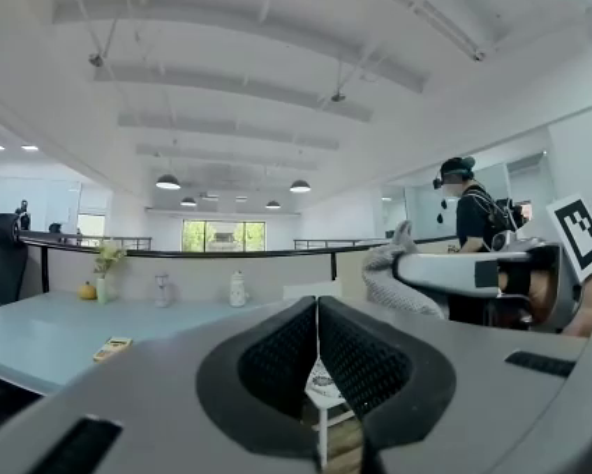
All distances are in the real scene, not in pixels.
The point at (256,52) and the point at (166,227): distance?
524cm

Camera-to-point at (140,193) range?
521cm

Which one is closer up, the point at (166,227) or the point at (256,52)?
The point at (256,52)

